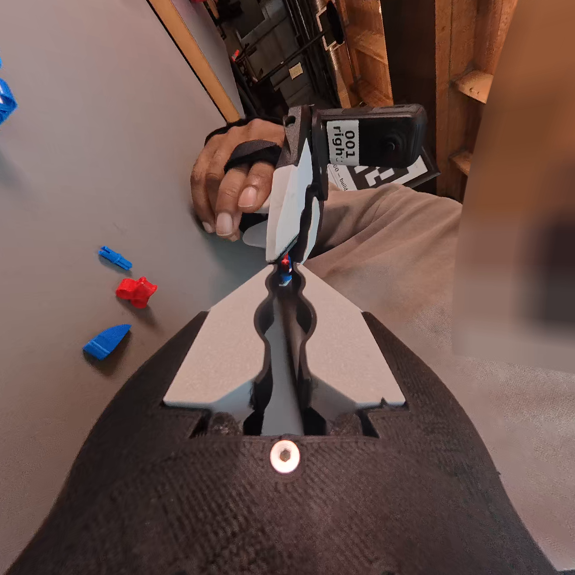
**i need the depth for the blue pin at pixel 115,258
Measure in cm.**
12.4

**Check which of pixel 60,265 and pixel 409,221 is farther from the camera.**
pixel 409,221

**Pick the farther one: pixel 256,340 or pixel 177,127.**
pixel 177,127

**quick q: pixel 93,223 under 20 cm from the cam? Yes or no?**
Yes.

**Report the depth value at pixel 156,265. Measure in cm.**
15.5

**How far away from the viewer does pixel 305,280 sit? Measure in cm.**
11.5

